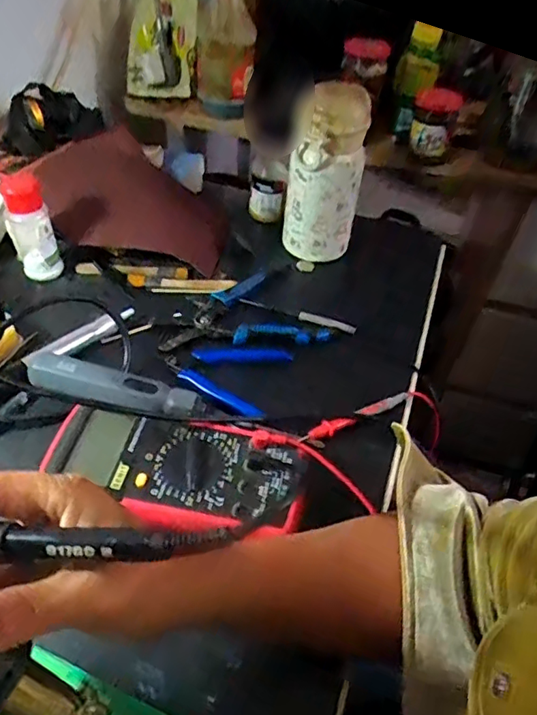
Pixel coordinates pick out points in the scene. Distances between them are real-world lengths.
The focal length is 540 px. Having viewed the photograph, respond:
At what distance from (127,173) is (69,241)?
0.409 feet

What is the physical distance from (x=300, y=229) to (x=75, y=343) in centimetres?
27.4

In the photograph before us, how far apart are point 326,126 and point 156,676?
0.482 m

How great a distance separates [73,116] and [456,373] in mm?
874

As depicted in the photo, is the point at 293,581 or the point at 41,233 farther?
the point at 41,233

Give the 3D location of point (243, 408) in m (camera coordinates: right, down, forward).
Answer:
(-0.021, 0.043, 0.465)

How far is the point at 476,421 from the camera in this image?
1247 millimetres

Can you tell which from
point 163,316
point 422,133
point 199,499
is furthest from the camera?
point 422,133

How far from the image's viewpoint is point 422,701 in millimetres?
309

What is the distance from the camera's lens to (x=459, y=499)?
13.73 inches

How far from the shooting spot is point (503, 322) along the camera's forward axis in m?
1.035

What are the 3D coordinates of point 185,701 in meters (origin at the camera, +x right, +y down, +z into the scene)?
(-0.050, 0.206, 0.325)

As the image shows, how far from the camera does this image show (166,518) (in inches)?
14.51

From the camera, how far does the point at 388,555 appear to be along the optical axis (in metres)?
0.327

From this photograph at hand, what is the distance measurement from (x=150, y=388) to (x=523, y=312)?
2.700 feet

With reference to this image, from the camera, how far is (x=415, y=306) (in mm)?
709

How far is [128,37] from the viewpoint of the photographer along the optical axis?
0.891 metres

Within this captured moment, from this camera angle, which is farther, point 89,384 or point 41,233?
point 41,233

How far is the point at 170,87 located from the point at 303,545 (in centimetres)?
83.5

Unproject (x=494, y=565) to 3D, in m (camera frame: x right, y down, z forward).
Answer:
(0.128, 0.118, 0.309)

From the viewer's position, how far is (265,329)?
0.528 m

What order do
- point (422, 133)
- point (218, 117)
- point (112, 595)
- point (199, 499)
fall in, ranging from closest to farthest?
point (112, 595) < point (199, 499) < point (422, 133) < point (218, 117)

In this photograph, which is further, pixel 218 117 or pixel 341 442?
pixel 218 117
